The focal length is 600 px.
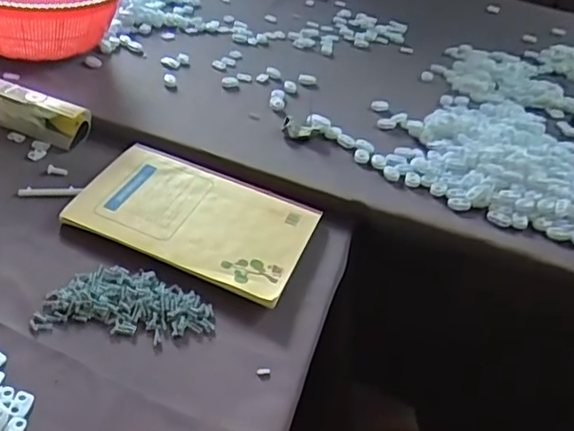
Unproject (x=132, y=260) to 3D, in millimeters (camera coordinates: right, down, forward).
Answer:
(-132, 38, 496)

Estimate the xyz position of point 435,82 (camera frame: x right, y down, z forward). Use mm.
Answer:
(210, -192, 920)

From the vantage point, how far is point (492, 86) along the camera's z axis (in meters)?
0.917

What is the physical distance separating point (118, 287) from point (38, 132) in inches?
9.69

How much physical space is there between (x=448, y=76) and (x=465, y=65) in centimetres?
4.5

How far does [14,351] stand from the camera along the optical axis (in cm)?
40.4

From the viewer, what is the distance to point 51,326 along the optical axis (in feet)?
1.406

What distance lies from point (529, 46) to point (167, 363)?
36.75 inches

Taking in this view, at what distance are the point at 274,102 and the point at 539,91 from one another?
41.7 centimetres

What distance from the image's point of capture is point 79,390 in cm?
39.3

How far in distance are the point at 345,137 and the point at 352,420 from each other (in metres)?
0.420

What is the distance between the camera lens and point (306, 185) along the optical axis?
63.6 cm

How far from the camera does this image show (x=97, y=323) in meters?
0.443

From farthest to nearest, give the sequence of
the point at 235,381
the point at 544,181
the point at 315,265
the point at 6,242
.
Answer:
the point at 544,181, the point at 315,265, the point at 6,242, the point at 235,381

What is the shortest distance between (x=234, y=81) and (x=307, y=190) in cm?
23.0

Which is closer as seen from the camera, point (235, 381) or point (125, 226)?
point (235, 381)

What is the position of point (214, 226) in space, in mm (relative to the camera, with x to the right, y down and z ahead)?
(-67, 10, 542)

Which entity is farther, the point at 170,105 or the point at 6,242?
the point at 170,105

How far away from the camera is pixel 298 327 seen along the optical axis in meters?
0.492

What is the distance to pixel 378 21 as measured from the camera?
1.074 meters

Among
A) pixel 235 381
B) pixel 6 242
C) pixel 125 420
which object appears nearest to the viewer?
pixel 125 420

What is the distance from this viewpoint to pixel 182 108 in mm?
723

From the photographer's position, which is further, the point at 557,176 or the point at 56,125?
the point at 557,176
